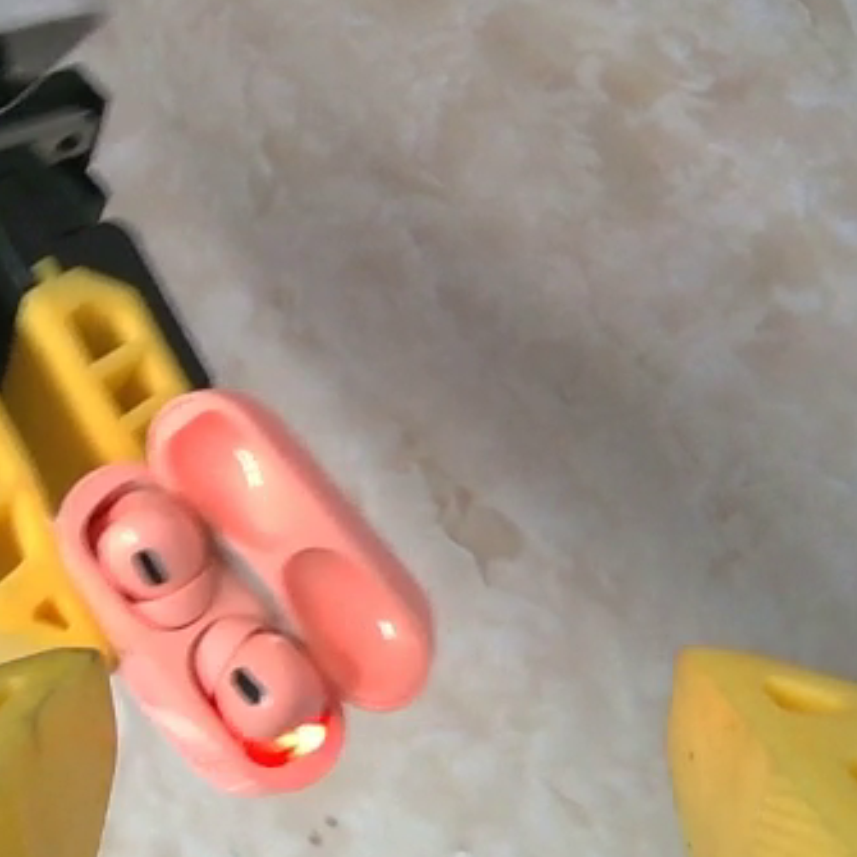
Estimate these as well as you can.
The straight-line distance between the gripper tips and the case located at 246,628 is 6.9 centimetres.
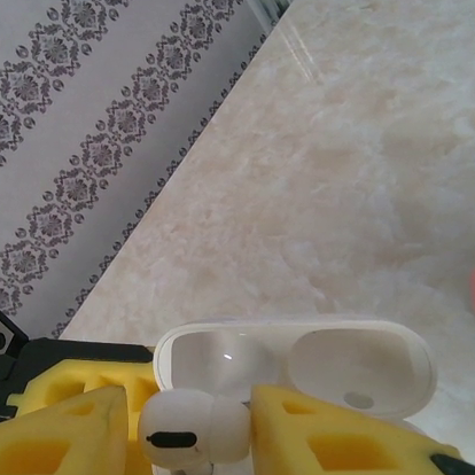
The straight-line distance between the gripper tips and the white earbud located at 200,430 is 1.1 centimetres.
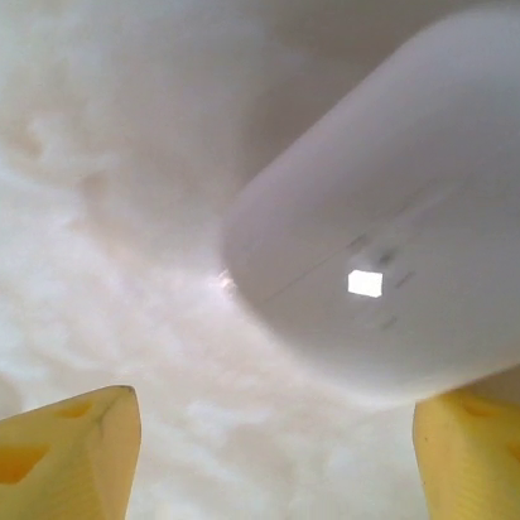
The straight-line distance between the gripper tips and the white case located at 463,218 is 4.9 centimetres.
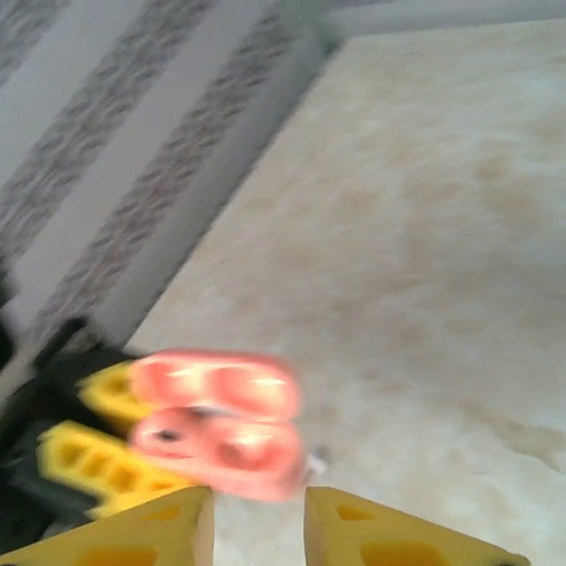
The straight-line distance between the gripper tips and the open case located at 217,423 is 8.0 centimetres.
